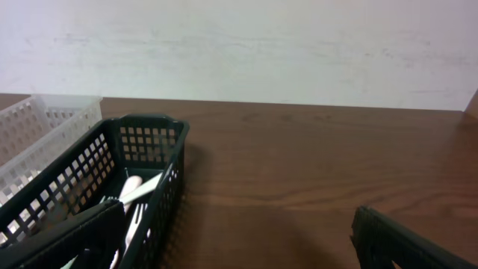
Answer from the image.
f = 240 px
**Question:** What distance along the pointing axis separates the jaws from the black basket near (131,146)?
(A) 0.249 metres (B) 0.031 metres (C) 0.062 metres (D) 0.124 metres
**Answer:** (A)

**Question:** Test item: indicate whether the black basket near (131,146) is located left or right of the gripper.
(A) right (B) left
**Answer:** (B)

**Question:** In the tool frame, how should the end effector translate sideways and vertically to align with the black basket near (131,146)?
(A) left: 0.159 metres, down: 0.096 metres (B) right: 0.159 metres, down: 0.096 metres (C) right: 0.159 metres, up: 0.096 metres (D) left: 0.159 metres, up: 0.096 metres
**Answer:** (A)

